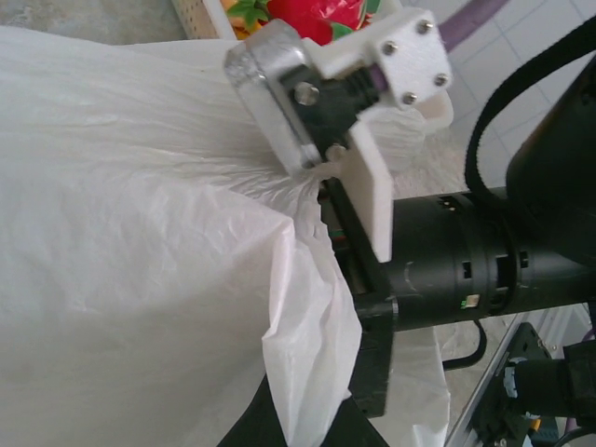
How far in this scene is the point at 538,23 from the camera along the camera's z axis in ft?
1.794

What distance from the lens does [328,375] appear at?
0.226ft

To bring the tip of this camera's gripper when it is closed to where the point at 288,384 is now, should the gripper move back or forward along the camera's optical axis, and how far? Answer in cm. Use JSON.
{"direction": "back", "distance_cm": 2.9}

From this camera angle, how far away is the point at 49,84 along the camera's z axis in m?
0.213

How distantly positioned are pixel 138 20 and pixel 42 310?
29.2 cm

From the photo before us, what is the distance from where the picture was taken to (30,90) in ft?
0.680

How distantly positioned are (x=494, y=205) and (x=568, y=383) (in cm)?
37.0

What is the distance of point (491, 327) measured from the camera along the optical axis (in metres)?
0.478

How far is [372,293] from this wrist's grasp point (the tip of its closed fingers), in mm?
28

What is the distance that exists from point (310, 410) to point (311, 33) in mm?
318

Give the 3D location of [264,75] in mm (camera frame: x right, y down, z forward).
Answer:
(-9, -39, 95)

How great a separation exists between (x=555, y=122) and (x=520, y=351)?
48.2cm

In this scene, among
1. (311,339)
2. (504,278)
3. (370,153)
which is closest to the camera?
(311,339)

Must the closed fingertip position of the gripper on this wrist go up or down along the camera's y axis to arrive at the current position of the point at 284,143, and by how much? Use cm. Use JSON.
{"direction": "up", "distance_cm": 5.6}

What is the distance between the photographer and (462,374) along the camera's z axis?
0.419 meters

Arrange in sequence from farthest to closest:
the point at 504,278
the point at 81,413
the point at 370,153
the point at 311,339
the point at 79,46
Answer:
1. the point at 79,46
2. the point at 81,413
3. the point at 504,278
4. the point at 370,153
5. the point at 311,339

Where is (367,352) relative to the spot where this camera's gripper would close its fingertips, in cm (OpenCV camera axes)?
(2.0, 0.6, 1.6)

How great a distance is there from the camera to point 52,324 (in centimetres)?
19.5

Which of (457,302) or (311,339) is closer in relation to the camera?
(311,339)

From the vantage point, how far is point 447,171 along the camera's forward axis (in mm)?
555

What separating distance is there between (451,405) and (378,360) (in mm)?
350

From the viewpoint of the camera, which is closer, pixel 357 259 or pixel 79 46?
pixel 357 259

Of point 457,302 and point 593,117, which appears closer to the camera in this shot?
point 593,117

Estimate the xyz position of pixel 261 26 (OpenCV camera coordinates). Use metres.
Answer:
(-0.030, -0.167, 0.304)

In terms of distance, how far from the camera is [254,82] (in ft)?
0.315

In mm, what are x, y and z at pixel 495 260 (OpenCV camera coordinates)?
(75, 13, 137)

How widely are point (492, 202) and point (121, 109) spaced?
0.200m
